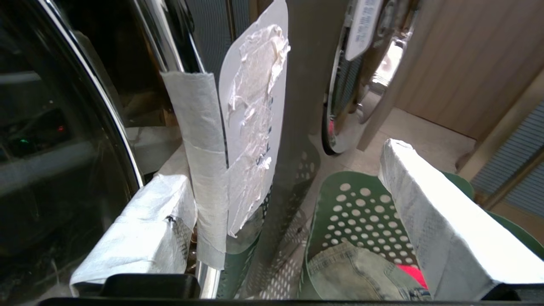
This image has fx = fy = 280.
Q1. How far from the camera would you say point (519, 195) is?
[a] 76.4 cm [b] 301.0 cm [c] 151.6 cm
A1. a

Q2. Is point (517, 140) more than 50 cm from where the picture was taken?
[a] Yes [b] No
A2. a

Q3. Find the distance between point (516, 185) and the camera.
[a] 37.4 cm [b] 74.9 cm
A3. b

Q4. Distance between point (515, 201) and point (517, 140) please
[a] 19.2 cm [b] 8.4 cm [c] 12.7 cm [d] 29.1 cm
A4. a

